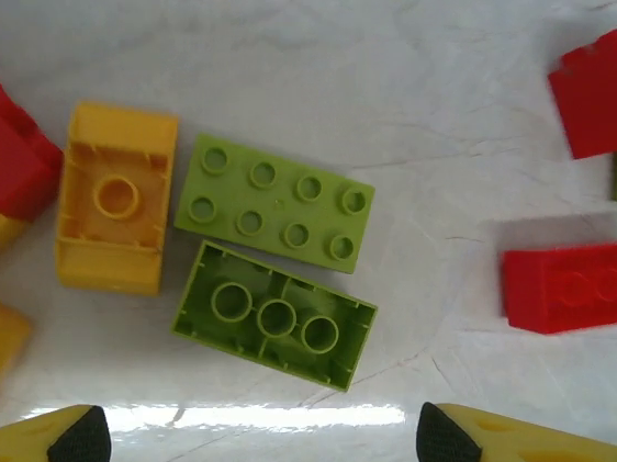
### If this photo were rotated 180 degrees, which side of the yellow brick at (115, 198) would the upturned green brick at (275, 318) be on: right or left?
left

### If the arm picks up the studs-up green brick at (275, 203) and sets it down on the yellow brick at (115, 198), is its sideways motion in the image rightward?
no

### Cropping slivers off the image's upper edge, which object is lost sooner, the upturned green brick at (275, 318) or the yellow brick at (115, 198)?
the yellow brick

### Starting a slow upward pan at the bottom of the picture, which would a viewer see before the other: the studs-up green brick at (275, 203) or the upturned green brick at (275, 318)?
the upturned green brick

